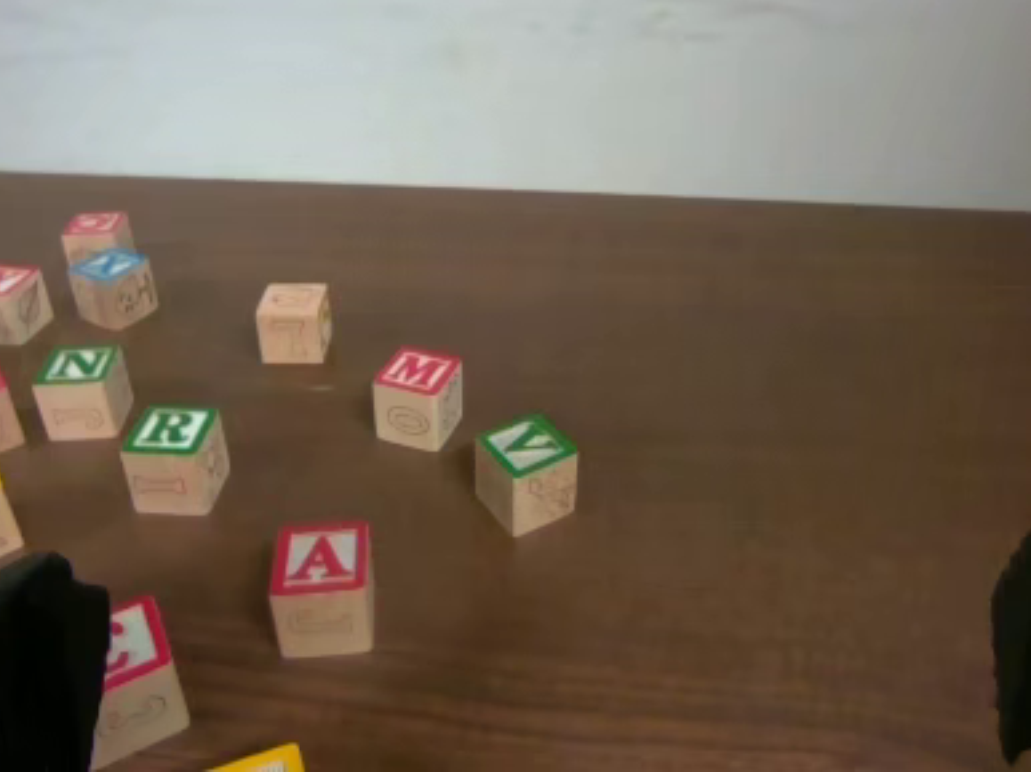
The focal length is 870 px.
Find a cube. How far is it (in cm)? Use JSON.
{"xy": [420, 383], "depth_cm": 36.8}
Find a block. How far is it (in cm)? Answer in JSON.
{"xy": [319, 575], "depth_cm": 27.7}
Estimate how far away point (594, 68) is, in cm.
57.8
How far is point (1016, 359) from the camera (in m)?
0.444
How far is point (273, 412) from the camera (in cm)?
40.2
